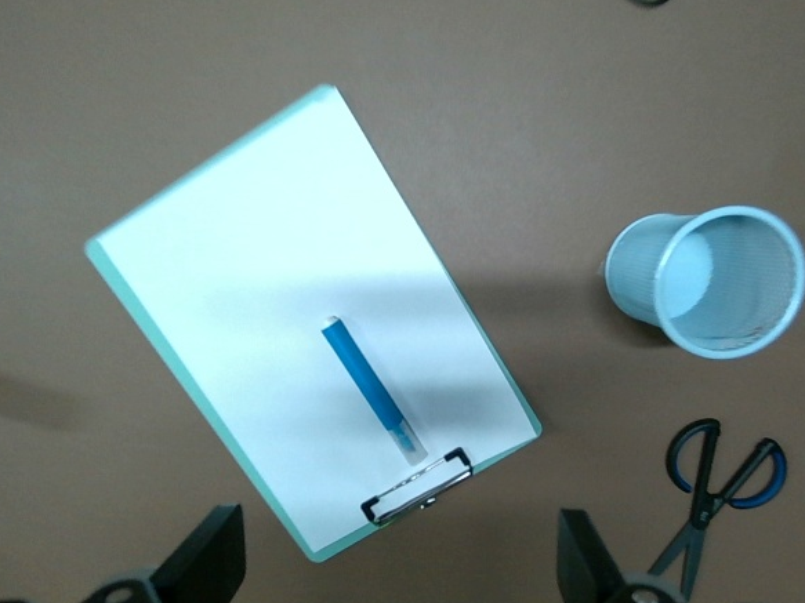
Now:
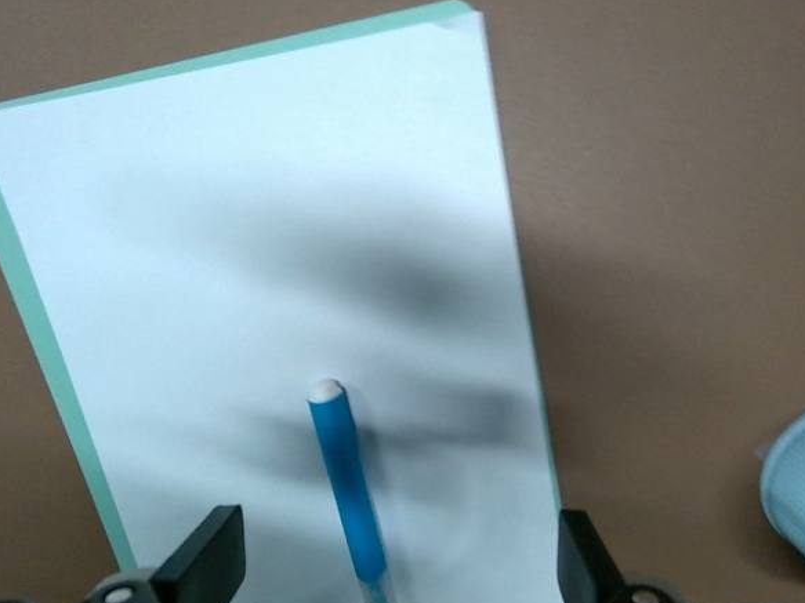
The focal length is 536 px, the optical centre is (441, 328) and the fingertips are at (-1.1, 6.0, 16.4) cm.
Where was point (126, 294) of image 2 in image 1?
[204, 309]
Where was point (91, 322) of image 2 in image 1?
[191, 332]
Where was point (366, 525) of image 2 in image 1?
[378, 392]
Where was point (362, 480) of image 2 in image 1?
[367, 366]
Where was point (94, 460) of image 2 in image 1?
[215, 415]
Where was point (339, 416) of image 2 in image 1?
[340, 333]
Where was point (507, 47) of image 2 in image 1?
[359, 100]
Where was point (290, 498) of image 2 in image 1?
[330, 393]
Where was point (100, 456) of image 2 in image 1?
[218, 411]
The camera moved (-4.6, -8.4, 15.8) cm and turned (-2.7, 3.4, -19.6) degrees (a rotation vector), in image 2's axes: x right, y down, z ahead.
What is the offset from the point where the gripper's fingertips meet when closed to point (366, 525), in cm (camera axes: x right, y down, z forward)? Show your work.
Match in image 1: (378, 392)
Lens distortion: small
Without the rotation = (378, 392) rotated by (2.7, -3.4, 19.6) degrees = (333, 337)
Shift in y = 337 - 525 = -188 px
Pixels from centre = 337 - 328 = 9 px
Depth = (focal length × move down - pixels from centre × move ahead) / shift = (536 × (-8.4) - 9 × 15.8) / (-188) = (-4502.4 - 142.2) / (-188) = -4644.6 / (-188) = 24.7 cm
Right of the camera = (x - centre x) × depth / focal length = (366 - 441) × 24.7 / 536 = -3.5 cm
Down from the camera = (y - centre y) × depth / focal length = (525 - 328) × 24.7 / 536 = 9.1 cm
From the fingertips = (right, down, depth) - fingertips = (-3.5, 9.1, 24.7) - (-1.1, 6.0, 16.4) = (-2.4, 3.1, 8.3) cm
Would closing now pinch that exact spot? no
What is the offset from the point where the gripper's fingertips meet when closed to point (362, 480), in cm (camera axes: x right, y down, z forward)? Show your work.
Match in image 1: (367, 366)
Lens distortion: small
Without the rotation = (367, 366) rotated by (2.7, -3.4, 19.6) degrees = (331, 309)
Shift in y = 309 - 480 = -171 px
Pixels from centre = 309 - 328 = -19 px
Depth = (focal length × move down - pixels from centre × move ahead) / shift = (536 × (-8.4) - (-19) × 15.8) / (-171) = (-4502.4 - (-300.2)) / (-171) = -4202.2 / (-171) = 24.6 cm
Right of the camera = (x - centre x) × depth / focal length = (362 - 441) × 24.6 / 536 = -3.6 cm
Down from the camera = (y - centre y) × depth / focal length = (480 - 328) × 24.6 / 536 = 7.0 cm
From the fingertips = (right, down, depth) - fingertips = (-3.6, 7.0, 24.6) - (-1.1, 6.0, 16.4) = (-2.5, 1.0, 8.2) cm
Would closing now pinch that exact spot? no
